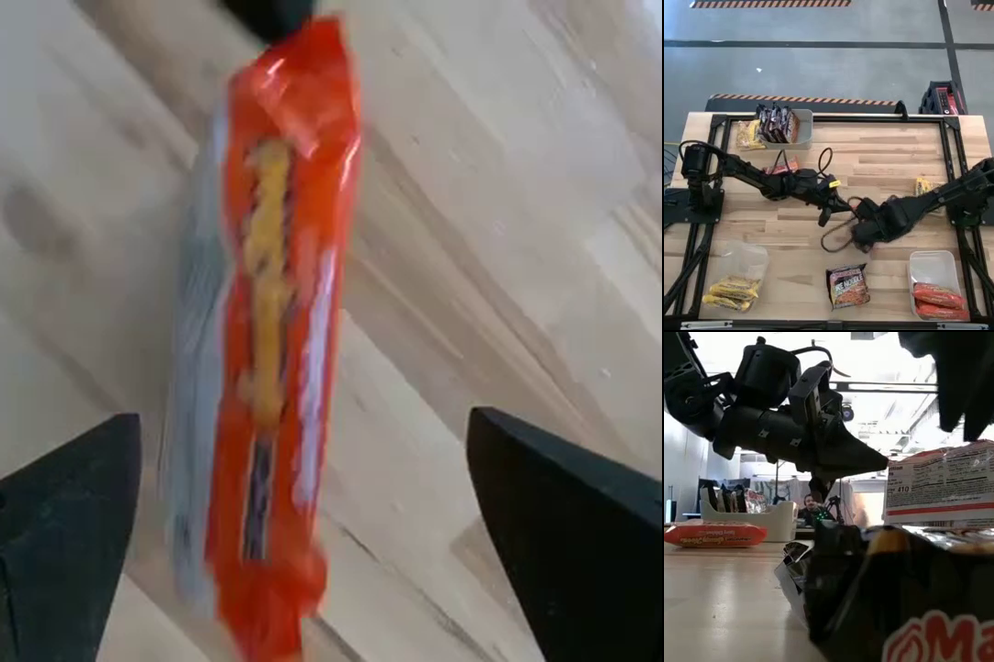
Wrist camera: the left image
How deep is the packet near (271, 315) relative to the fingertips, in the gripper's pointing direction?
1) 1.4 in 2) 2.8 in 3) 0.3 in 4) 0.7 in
4
